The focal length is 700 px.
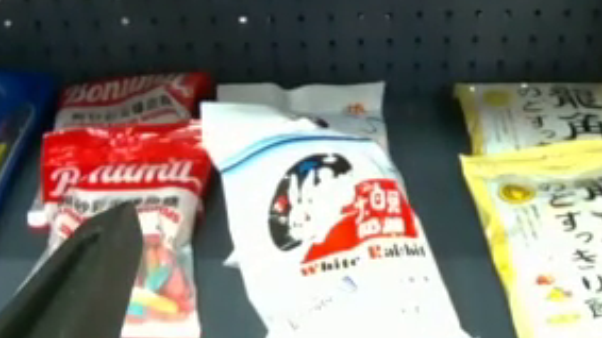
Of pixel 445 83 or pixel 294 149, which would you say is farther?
pixel 445 83

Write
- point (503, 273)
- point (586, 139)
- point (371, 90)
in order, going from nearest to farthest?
point (503, 273), point (586, 139), point (371, 90)

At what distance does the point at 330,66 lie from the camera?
59.6cm

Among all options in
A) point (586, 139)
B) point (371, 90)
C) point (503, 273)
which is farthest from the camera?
point (371, 90)

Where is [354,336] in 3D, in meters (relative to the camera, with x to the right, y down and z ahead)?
(0.031, 0.096, 0.390)

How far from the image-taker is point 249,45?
0.59 metres

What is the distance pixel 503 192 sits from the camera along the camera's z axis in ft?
1.57

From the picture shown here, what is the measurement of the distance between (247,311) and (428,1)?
10.99 inches

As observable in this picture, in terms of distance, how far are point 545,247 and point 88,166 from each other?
12.56 inches

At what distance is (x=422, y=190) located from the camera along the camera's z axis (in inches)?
20.28

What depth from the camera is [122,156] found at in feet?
1.69

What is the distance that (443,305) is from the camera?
16.30 inches

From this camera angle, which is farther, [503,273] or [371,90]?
[371,90]

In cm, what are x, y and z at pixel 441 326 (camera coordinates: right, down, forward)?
(8.5, 9.5, 40.5)

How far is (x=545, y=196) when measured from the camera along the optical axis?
18.49 inches

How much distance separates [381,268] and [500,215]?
4.26 inches

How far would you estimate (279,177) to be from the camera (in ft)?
1.47

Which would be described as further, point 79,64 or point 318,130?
point 79,64

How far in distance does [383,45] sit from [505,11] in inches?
3.87

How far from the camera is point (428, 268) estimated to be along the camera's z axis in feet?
1.39

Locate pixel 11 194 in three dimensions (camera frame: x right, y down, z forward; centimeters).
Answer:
(-21.1, 2.1, 54.1)

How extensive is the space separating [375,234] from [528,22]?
0.25 m

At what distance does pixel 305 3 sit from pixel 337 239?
0.22 m
